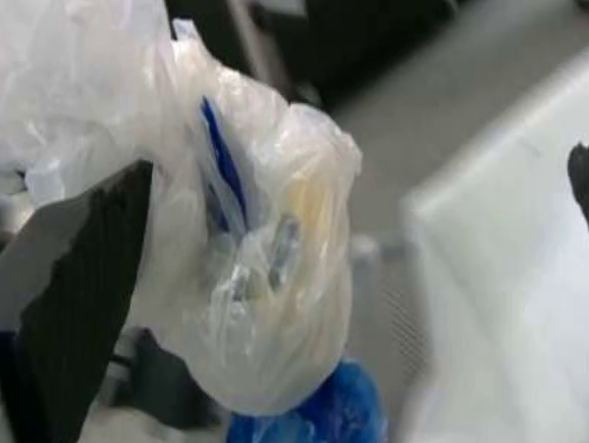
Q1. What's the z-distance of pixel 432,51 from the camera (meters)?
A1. Roughly 1.793m.

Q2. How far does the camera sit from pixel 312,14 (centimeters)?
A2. Approximately 152.6cm.

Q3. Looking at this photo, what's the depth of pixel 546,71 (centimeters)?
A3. 123.1cm or so.

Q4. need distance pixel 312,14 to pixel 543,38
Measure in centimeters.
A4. It's about 70.0cm.

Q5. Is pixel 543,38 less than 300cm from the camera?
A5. yes

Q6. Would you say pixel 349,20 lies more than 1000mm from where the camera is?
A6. yes

